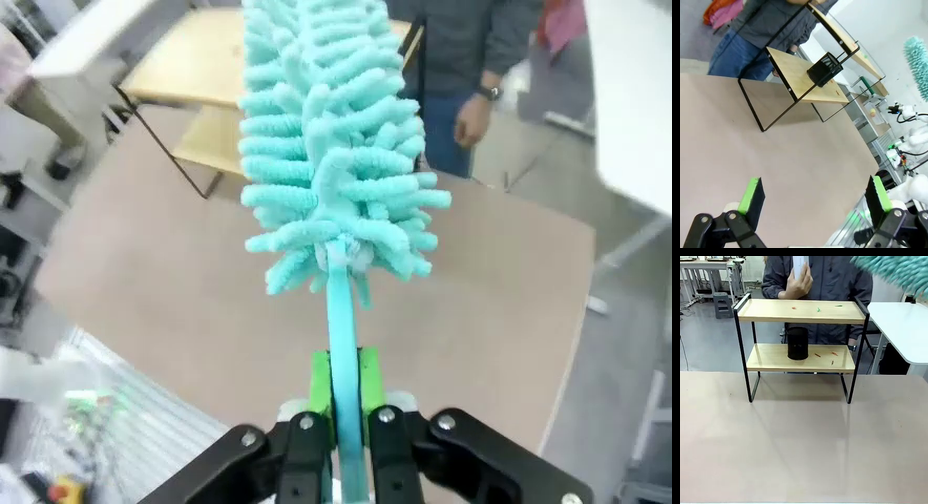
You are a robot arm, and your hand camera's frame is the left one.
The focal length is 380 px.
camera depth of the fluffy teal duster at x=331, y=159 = 0.119 m
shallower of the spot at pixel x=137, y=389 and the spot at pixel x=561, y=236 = the spot at pixel x=561, y=236
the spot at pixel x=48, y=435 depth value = 0.787 m
